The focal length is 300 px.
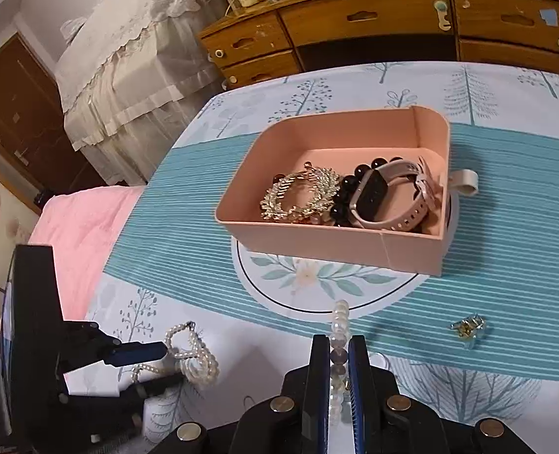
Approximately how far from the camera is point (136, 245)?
0.376 meters

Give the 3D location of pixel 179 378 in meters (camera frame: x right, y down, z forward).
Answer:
(-0.092, 0.125, 0.227)

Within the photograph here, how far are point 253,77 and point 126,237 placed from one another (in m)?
0.859

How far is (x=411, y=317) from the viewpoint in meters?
0.174

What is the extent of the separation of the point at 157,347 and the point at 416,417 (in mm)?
225

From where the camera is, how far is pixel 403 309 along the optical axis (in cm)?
17.9

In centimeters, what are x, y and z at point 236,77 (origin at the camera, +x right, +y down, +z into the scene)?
(-18.7, -58.1, 105.8)

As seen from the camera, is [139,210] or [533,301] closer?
[533,301]

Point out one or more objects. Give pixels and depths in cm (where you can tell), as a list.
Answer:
- pink bedspread (73, 235)
- pearl bracelet (340, 323)
- gold leaf bracelet (301, 193)
- small gold earring (469, 326): 14.0 cm
- watch (392, 196): 23.2 cm
- wooden dresser (372, 29): 69.7 cm

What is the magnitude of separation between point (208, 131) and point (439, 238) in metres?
0.407

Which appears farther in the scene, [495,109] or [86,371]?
[86,371]

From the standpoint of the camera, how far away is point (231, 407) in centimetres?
19.3

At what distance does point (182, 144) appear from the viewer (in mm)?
481

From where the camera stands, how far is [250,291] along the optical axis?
0.244 m

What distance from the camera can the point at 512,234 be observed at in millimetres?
170

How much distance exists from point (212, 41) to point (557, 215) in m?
1.129

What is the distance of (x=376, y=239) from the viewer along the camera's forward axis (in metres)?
0.173

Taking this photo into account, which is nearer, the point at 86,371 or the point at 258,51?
the point at 86,371
